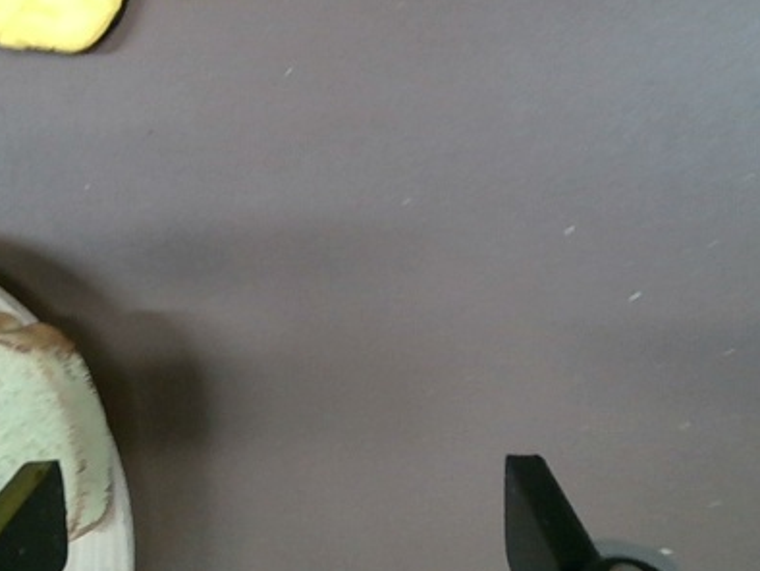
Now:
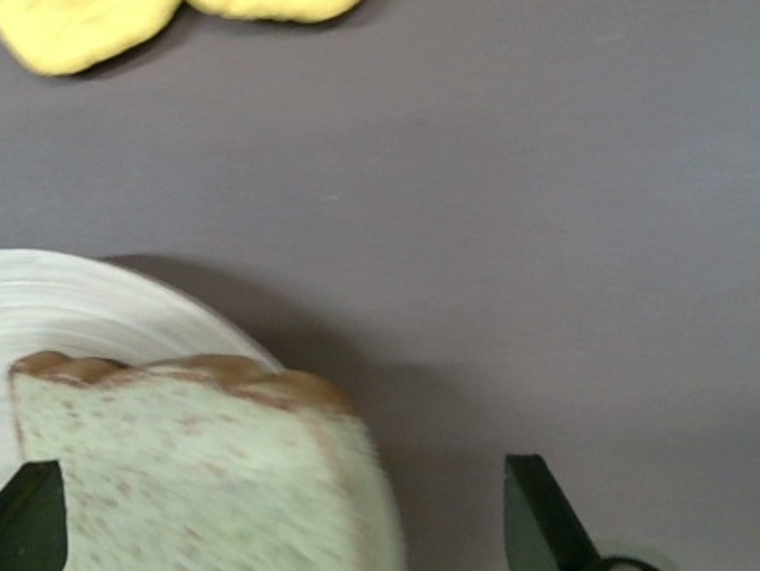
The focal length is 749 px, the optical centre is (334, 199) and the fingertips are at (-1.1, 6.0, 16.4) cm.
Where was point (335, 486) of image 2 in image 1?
[57, 402]
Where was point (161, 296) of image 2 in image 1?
out of view
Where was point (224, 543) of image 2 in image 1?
out of view
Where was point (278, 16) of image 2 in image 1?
[38, 48]
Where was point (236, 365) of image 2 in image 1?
out of view
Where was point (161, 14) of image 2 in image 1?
out of view
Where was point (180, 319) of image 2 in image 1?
out of view
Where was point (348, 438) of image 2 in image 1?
[64, 369]
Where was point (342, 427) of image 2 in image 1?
[60, 362]
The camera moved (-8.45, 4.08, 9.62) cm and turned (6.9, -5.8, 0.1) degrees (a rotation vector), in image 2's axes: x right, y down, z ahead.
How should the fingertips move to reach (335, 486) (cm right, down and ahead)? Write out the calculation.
In image 1: (57, 402)
Lens distortion: small
Corrected for the turn = (57, 402) rotated by (-6.9, 5.8, -0.1) degrees = (132, 495)
Disparity in x = 132 − 335 = -203 px
Pixels from centre = 132 − 334 = -202 px
Depth = (focal length × move right − pixels from centre × move ahead) ÷ disparity = (749 × (-8.45) − (-202) × 9.62) ÷ (-203) = (-6329.05 − (-1943.24)) ÷ (-203) = -4385.81 ÷ (-203) = 21.6 cm
Right of the camera = (x − centre x) × depth ÷ focal length = (335 − 334) × 21.6 ÷ 749 = 0.0 cm
Down from the camera = (y − centre y) × depth ÷ focal length = (486 − 199) × 21.6 ÷ 749 = 8.3 cm
Offset = (right, down, depth) − fingertips = (0.0, 8.3, 21.6) − (-1.1, 6.0, 16.4) = (1.1, 2.3, 5.2) cm
Between the fingers? no
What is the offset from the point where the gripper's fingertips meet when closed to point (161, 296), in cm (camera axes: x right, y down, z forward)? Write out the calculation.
In image 1: out of view, so can't triangulate
Estimated depth ≈ 25.6 cm
Right of the camera = (x − centre x) × depth ÷ focal length = (161 − 334) × 25.6 ÷ 749 = -5.9 cm
Down from the camera = (y − centre y) × depth ÷ focal length = (296 − 199) × 25.6 ÷ 749 = 3.3 cm
Offset = (right, down, depth) − fingertips = (-5.9, 3.3, 25.6) − (-1.1, 6.0, 16.4) = (-4.8, -2.7, 9.2) cm
Between the fingers? no
